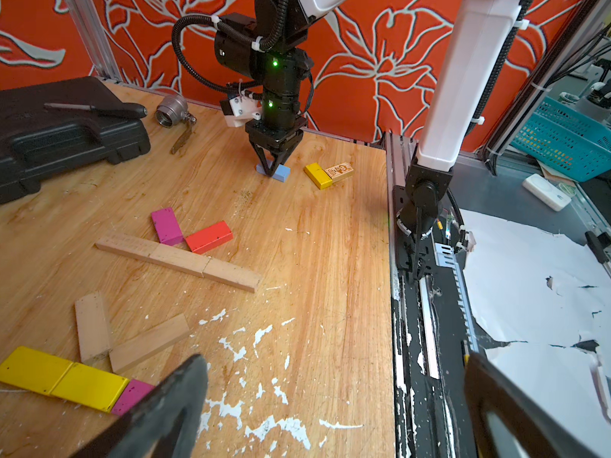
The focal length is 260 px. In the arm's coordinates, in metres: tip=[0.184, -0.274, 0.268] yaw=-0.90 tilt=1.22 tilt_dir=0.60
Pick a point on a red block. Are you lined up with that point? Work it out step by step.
Red block: at (209, 238)
Where the gripper would land if it went straight down: (297, 436)
Error right in the picture ≈ -0.155 m
Error up in the picture ≈ 0.220 m
Picture right, in the arm's axes = (cos(yaw), sin(yaw)) = (cos(-0.90), sin(-0.90)) = (0.622, -0.783)
Picture up, in the arm's axes = (-sin(yaw), cos(yaw)) = (0.783, 0.622)
Move = error right · picture right + error up · picture up = -0.155 · (0.622, -0.783) + 0.220 · (0.783, 0.622) = (0.076, 0.258) m
New position = tip + move = (0.184, -0.274) + (0.076, 0.258) = (0.260, -0.016) m
Distance to move = √(0.076² + 0.258²) = 0.269 m
Lined up (within 0.02 m)? 0.269 ≥ 0.02, so no
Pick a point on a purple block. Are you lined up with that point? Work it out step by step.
Purple block: at (163, 216)
Where the gripper would land if it went straight down: (297, 436)
Error right in the picture ≈ -0.231 m
Error up in the picture ≈ 0.247 m
Picture right, in the arm's axes = (cos(yaw), sin(yaw)) = (cos(-0.90), sin(-0.90)) = (0.622, -0.783)
Picture up, in the arm's axes = (-sin(yaw), cos(yaw)) = (0.783, 0.622)
Move = error right · picture right + error up · picture up = -0.231 · (0.622, -0.783) + 0.247 · (0.783, 0.622) = (0.050, 0.335) m
New position = tip + move = (0.184, -0.274) + (0.050, 0.335) = (0.234, 0.061) m
Distance to move = √(0.050² + 0.335²) = 0.339 m
Lined up (within 0.02 m)? 0.339 ≥ 0.02, so no
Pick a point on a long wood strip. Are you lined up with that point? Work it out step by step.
Long wood strip: at (163, 335)
Where the gripper would land if it went straight down: (297, 436)
Error right in the picture ≈ -0.165 m
Error up in the picture ≈ 0.085 m
Picture right, in the arm's axes = (cos(yaw), sin(yaw)) = (cos(-0.90), sin(-0.90)) = (0.622, -0.783)
Picture up, in the arm's axes = (-sin(yaw), cos(yaw)) = (0.783, 0.622)
Move = error right · picture right + error up · picture up = -0.165 · (0.622, -0.783) + 0.085 · (0.783, 0.622) = (-0.036, 0.182) m
New position = tip + move = (0.184, -0.274) + (-0.036, 0.182) = (0.148, -0.092) m
Distance to move = √((-0.036)² + 0.182²) = 0.186 m
Lined up (within 0.02 m)? 0.186 ≥ 0.02, so no
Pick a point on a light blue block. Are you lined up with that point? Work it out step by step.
Light blue block: at (281, 175)
Where the gripper would land if it went straight down: (297, 436)
Error right in the picture ≈ -0.068 m
Error up in the picture ≈ 0.379 m
Picture right, in the arm's axes = (cos(yaw), sin(yaw)) = (cos(-0.90), sin(-0.90)) = (0.622, -0.783)
Picture up, in the arm's axes = (-sin(yaw), cos(yaw)) = (0.783, 0.622)
Move = error right · picture right + error up · picture up = -0.068 · (0.622, -0.783) + 0.379 · (0.783, 0.622) = (0.254, 0.289) m
New position = tip + move = (0.184, -0.274) + (0.254, 0.289) = (0.438, 0.015) m
Distance to move = √(0.254² + 0.289²) = 0.385 m
Lined up (within 0.02 m)? 0.385 ≥ 0.02, so no
